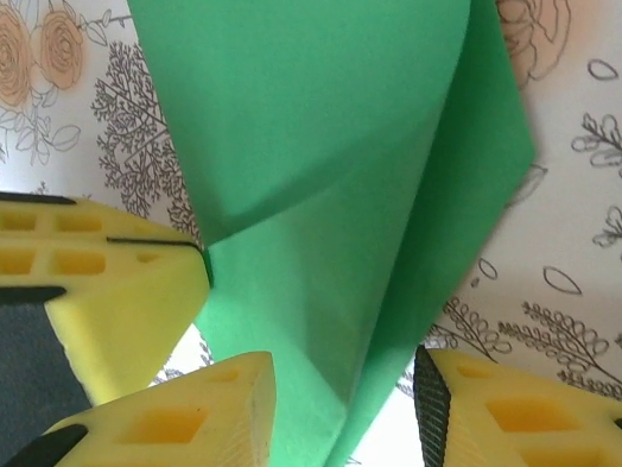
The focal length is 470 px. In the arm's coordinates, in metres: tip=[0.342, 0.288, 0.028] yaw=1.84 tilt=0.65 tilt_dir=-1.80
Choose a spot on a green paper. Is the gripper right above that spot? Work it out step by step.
Green paper: pixel (327, 57)
Where the gripper would land: (368, 354)
Offset right in the picture ≈ -0.011 m
Offset up in the picture ≈ 0.063 m
Picture right, in the arm's axes = (cos(yaw), sin(yaw)) = (cos(1.84), sin(1.84)) = (-0.266, 0.964)
Picture up, in the arm's axes = (-sin(yaw), cos(yaw)) = (-0.964, -0.266)
Move = offset right × picture right + offset up × picture up = -0.011 × (-0.266, 0.964) + 0.063 × (-0.964, -0.266) = (-0.058, -0.027) m
Target = tip + move = (0.342, 0.288) + (-0.058, -0.027) = (0.284, 0.261) m
Distance to move = √((-0.058)² + (-0.027)²) = 0.064 m
Lined up (within 0.02 m)? 0.064 ≥ 0.02, so no
